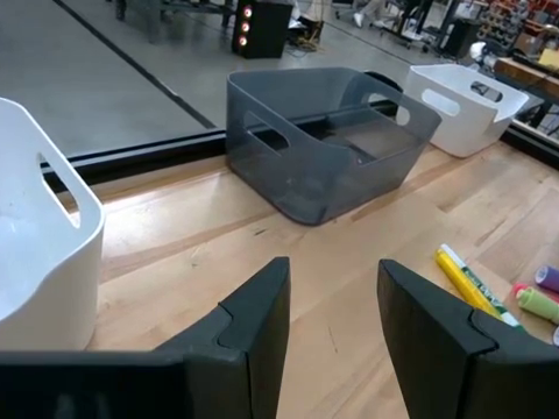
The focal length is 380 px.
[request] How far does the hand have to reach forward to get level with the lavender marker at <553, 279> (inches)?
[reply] 7.8 in from the fingertips.
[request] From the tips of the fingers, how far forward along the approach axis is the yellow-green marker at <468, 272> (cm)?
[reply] It's 18.4 cm.
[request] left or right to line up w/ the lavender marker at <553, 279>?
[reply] I'm going with right.
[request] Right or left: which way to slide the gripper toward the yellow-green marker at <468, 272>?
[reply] Right, that's it.
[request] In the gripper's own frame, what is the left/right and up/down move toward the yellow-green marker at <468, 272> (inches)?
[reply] It's 5.0 in right and 4.0 in down in the gripper's frame.
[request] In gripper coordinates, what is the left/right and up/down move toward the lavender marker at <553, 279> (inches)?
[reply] The alignment correction needed for the lavender marker at <553, 279> in the gripper's frame is 8.3 in right and 4.6 in down.
